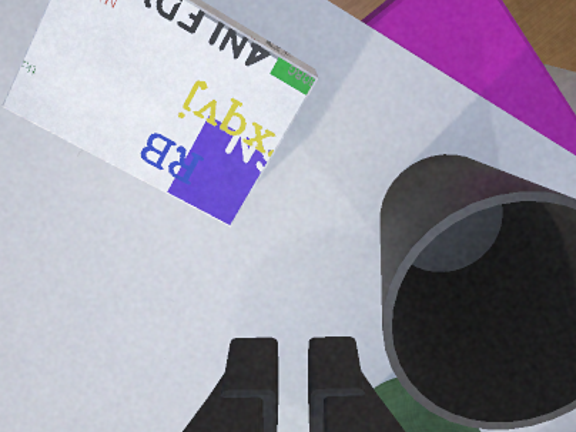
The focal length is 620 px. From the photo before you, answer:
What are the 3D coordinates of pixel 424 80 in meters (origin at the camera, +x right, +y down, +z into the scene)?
(0.059, -0.059, 0.263)

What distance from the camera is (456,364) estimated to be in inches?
9.06

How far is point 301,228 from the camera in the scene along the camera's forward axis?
286mm

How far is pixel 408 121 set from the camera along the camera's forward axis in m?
0.269

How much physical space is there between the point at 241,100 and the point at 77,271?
0.400 ft

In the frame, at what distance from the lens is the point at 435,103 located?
0.266 metres

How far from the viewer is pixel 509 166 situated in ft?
0.904

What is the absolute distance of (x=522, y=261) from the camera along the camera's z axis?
260 millimetres

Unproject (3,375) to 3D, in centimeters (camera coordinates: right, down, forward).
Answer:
(-14.0, 7.8, 31.2)

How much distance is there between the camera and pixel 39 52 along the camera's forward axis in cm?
22.9

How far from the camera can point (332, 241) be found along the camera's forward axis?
0.945 ft

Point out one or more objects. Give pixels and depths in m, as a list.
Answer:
- box [158, 83]: 0.232 m
- cup [502, 294]: 0.260 m

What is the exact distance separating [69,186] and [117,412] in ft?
0.397
